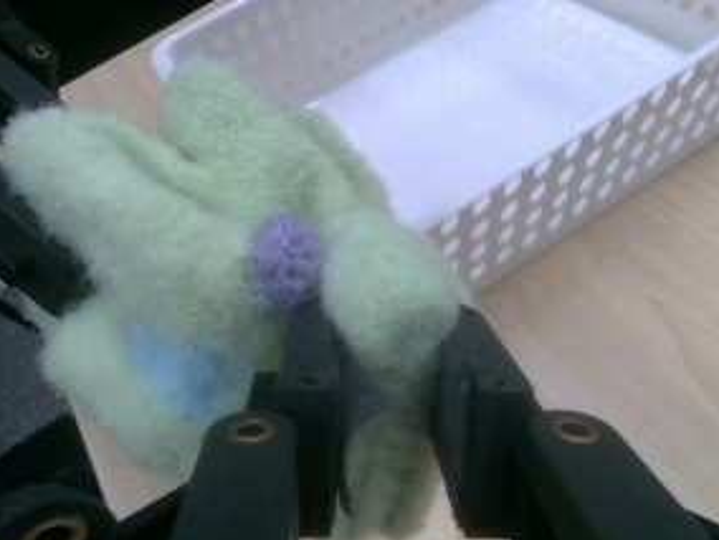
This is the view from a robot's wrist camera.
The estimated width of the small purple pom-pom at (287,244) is 1 centimetre.
